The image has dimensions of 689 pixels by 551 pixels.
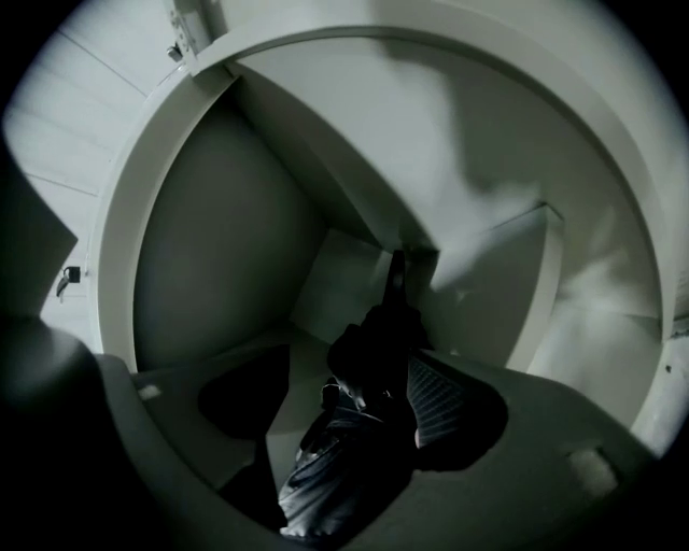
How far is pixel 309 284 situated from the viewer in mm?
399

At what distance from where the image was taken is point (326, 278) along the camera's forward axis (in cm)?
39.4

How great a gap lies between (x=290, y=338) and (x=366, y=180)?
345 millimetres

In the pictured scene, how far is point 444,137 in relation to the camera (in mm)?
60

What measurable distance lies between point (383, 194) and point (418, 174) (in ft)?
0.166

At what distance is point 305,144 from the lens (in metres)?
0.114

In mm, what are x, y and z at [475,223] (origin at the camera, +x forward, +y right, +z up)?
(118, 114, 42)

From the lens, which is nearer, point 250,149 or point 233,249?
point 250,149

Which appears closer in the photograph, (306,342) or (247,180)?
(247,180)

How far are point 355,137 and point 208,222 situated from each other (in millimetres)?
134

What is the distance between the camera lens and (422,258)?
0.288 meters

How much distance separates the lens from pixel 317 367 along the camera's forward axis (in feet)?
0.934

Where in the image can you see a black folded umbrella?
(355, 442)

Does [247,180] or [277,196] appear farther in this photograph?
[277,196]

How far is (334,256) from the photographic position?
0.389 m

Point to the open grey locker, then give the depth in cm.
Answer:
(216,259), 13.8 cm

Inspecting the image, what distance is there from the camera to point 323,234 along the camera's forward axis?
37.4cm

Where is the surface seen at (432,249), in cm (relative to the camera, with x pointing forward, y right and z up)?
(22.5, 13.0, 3.3)

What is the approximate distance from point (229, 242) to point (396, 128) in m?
0.172
